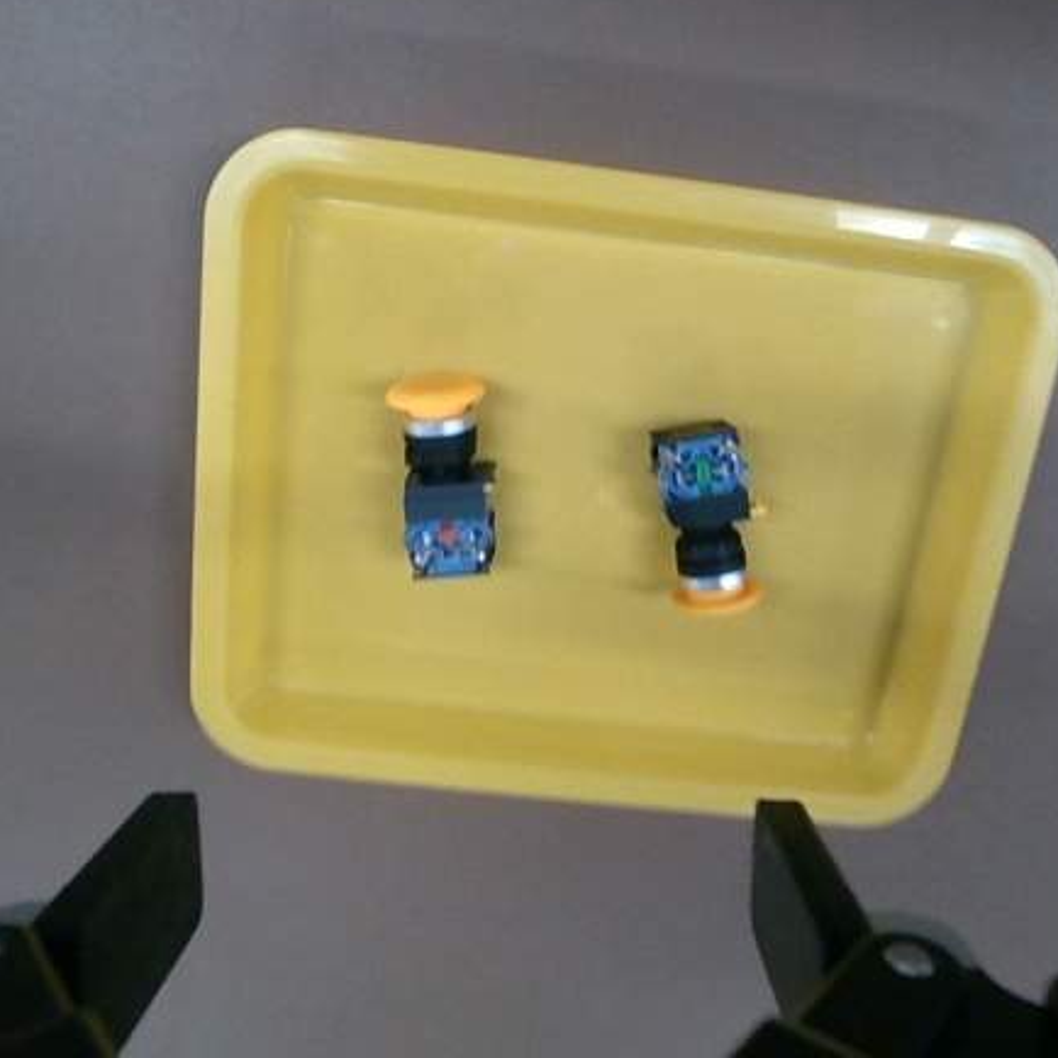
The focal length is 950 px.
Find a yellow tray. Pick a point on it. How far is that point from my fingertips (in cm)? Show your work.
Where the fingertips would meet: pixel (485, 820), depth ≈ 16.4 cm
Yellow tray: pixel (873, 344), depth ≈ 39.6 cm
Forward = object depth - fingertip depth = 39.6 - 16.4 = 23.2 cm
Right of the fingertips ≈ 14.8 cm
Down from the fingertips ≈ -11.5 cm
Distance = √(forward² + right² + down²) = √(23.2² + 14.8² + (-11.5)²) = 29.8 cm
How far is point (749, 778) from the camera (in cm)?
42.6
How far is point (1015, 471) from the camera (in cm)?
38.4
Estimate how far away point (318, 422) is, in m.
0.397
